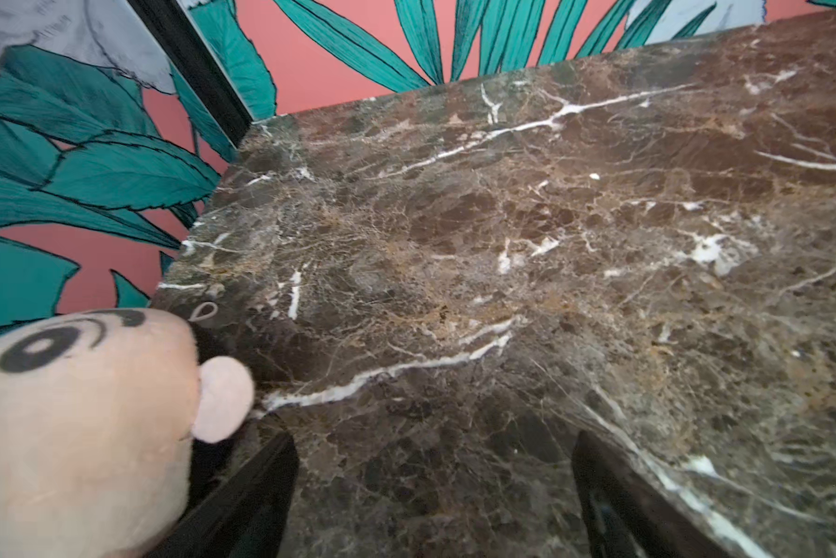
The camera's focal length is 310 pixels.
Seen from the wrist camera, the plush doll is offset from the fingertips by 117 millimeters to the left.
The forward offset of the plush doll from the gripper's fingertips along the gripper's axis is 22 millimeters.
